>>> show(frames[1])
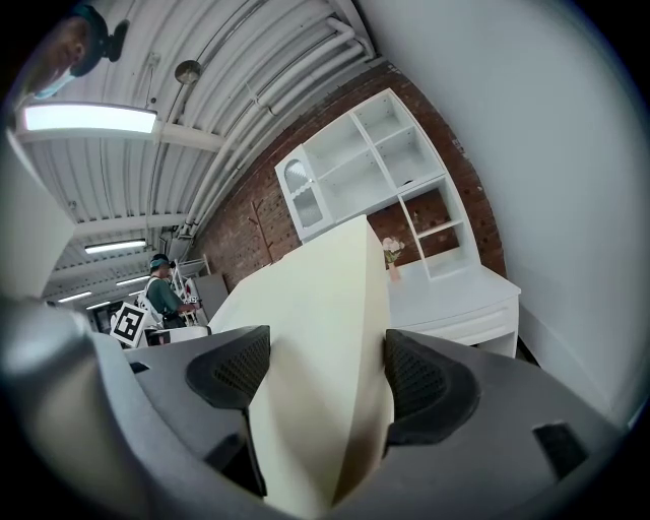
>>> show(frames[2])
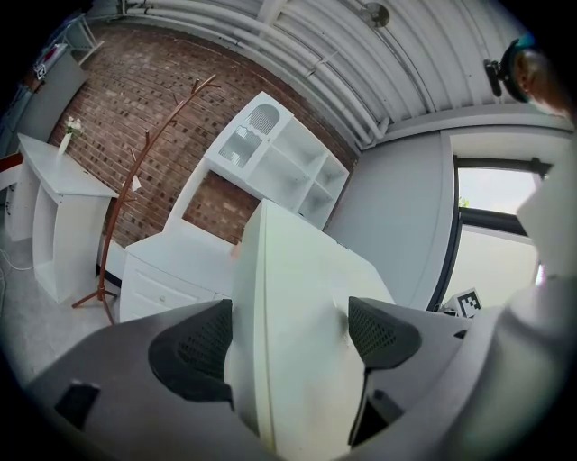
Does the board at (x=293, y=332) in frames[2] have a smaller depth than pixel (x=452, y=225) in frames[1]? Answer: yep
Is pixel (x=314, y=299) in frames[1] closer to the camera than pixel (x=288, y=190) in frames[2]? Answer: yep
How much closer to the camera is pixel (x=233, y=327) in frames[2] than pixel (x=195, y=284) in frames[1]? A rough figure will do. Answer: 195 cm
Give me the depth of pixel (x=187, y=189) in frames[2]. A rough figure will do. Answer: 68 cm
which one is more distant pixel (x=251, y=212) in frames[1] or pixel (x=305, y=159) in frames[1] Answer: pixel (x=251, y=212) in frames[1]
